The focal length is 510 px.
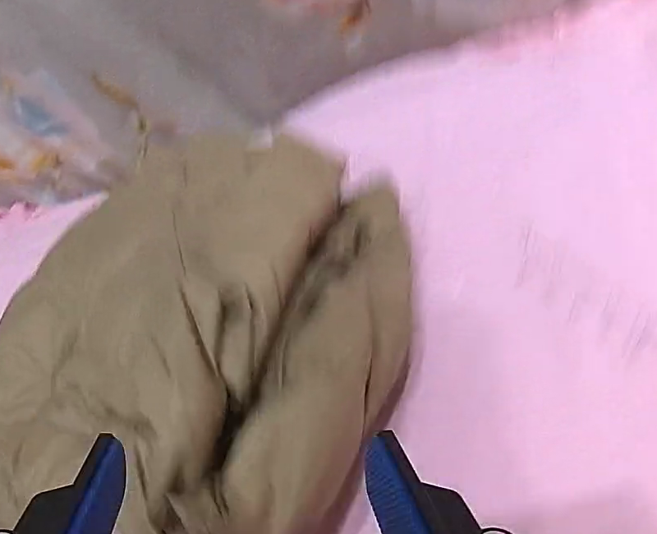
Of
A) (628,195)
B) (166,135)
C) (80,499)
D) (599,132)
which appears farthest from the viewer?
(166,135)

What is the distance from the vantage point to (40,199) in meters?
0.707

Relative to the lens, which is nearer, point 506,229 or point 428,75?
point 506,229

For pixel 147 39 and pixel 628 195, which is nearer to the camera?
pixel 628 195

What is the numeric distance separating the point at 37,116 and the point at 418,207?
543 mm

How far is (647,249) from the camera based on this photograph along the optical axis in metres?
0.263

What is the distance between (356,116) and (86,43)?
1.086ft

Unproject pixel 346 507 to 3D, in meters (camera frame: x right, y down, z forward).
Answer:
(0.010, 0.101, 0.200)

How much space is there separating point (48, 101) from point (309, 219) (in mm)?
512

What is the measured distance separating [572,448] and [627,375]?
0.157ft

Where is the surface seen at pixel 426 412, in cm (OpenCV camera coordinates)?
(5.5, 7.7, 26.7)

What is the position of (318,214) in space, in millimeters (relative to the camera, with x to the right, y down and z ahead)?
(-5, -30, 285)

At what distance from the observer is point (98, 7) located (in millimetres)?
478

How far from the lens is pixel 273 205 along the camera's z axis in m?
0.281

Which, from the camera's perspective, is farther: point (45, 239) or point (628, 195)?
point (45, 239)

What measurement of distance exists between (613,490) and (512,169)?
0.236 metres

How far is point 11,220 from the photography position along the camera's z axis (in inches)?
27.20

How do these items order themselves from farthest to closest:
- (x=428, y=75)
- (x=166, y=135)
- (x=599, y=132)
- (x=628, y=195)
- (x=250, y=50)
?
(x=166, y=135) > (x=250, y=50) > (x=428, y=75) > (x=599, y=132) > (x=628, y=195)

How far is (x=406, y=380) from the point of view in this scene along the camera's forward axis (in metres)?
0.287

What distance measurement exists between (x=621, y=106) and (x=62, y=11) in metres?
0.570

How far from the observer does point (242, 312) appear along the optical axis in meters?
0.231

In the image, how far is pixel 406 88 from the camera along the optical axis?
1.573ft

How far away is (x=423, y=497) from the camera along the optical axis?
8.8cm
